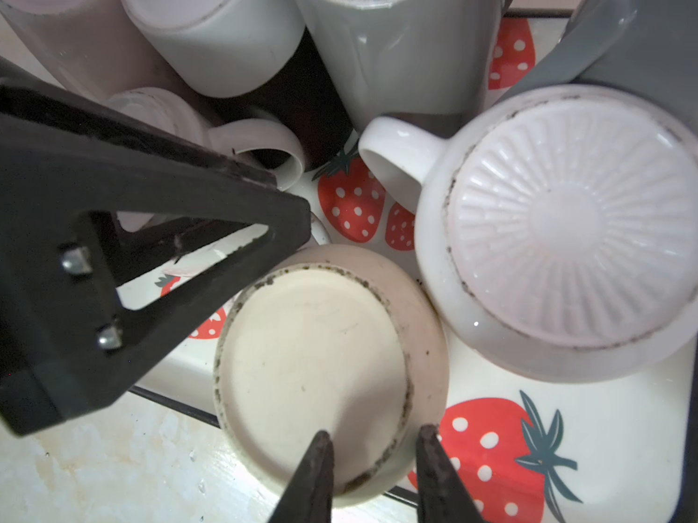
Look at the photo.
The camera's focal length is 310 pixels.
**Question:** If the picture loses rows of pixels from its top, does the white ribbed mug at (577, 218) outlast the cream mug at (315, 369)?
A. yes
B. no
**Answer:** B

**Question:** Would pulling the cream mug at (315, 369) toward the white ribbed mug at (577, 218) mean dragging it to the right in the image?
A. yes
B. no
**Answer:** A

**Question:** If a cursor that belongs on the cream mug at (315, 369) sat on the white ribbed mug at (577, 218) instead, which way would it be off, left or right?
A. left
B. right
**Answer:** B

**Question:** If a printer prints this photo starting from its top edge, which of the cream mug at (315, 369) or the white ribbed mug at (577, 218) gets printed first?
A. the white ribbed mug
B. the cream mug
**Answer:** A

